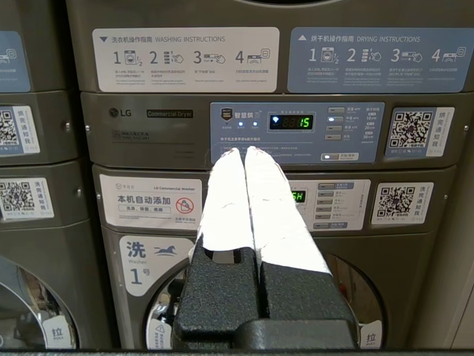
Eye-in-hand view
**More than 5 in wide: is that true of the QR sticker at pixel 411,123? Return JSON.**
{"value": false}

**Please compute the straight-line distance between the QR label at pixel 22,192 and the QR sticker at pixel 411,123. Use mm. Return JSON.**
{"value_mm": 705}

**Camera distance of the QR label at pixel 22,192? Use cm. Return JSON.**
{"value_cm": 62.9}

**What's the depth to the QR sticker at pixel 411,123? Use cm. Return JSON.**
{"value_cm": 55.0}

